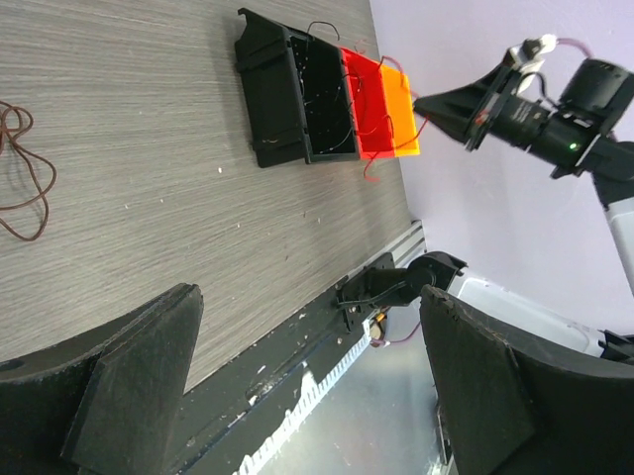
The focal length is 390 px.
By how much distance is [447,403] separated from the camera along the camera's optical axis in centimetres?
11.5

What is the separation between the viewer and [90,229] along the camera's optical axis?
0.294m

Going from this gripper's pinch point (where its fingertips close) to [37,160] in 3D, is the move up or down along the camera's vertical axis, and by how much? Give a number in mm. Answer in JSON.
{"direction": "up", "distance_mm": 73}

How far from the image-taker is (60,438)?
6.5 cm

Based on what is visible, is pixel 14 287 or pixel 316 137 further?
pixel 316 137

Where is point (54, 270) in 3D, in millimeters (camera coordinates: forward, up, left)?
(271, -22, 185)

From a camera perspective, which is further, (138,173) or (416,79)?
(416,79)

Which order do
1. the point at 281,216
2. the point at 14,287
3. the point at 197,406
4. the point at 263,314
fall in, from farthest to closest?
the point at 281,216
the point at 263,314
the point at 197,406
the point at 14,287

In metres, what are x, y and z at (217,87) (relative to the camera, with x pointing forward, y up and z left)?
(0.413, 0.162, 0.107)

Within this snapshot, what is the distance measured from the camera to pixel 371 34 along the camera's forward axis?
2.525 ft

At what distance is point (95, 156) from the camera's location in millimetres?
301

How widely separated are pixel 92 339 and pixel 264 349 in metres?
0.367

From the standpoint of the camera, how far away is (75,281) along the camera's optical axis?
0.923ft

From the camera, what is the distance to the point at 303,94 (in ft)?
1.680

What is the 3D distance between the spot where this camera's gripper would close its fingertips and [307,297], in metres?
0.371

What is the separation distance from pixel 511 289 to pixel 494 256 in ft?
0.271

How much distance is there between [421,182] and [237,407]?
646 mm

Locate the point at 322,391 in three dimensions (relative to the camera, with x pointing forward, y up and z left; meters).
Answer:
(0.522, -0.204, -0.006)

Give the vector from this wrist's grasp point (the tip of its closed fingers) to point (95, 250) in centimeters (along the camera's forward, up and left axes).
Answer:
(14.6, 1.0, 16.7)

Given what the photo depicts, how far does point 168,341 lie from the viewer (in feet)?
0.367

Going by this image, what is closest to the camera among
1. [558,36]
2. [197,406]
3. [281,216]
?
[197,406]

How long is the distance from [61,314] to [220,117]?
0.801ft

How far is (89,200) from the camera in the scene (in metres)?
0.295

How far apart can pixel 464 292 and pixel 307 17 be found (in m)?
0.462

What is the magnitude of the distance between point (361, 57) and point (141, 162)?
390 mm

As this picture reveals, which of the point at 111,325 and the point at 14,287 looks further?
the point at 14,287

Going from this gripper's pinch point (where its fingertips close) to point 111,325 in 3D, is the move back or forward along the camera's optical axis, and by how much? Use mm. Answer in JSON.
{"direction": "back", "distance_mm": 54}
